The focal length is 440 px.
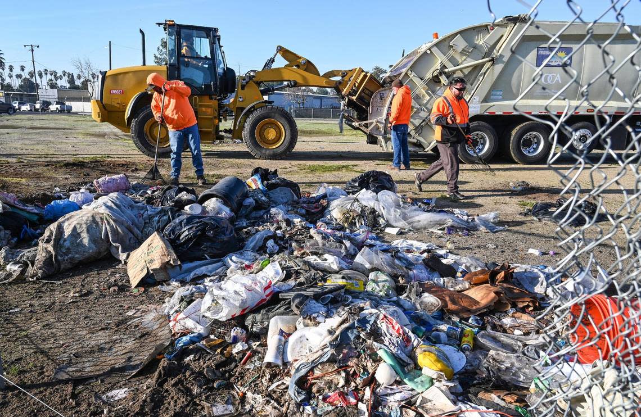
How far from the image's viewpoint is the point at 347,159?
11.2 meters

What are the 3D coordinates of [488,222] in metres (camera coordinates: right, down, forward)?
(2.12, 0.17, 5.58)

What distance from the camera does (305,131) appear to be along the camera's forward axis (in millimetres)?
21969

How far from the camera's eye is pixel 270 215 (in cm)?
551

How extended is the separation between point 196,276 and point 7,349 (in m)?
1.44

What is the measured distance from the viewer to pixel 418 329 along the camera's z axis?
113 inches

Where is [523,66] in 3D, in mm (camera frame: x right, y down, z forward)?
(4423, -3110, 9648)

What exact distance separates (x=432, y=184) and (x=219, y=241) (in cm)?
480

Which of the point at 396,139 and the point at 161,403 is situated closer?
the point at 161,403

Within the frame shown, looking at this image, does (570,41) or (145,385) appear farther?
(570,41)

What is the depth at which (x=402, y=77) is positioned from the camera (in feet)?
32.0

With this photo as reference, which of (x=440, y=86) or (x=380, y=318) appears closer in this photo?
(x=380, y=318)

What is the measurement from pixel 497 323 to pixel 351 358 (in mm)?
1209

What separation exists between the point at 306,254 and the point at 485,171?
6502 mm

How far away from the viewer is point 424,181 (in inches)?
285

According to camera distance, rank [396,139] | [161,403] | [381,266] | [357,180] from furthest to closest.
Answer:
[396,139] > [357,180] > [381,266] > [161,403]

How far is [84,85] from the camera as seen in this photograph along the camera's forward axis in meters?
66.4

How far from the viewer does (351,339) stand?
263cm

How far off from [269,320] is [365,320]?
2.09 feet

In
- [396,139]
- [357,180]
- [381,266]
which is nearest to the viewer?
[381,266]

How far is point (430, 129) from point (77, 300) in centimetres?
805

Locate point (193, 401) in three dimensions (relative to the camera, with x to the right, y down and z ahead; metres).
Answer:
(-0.68, 1.04, 2.39)

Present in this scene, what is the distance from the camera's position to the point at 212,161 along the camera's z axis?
10.1m
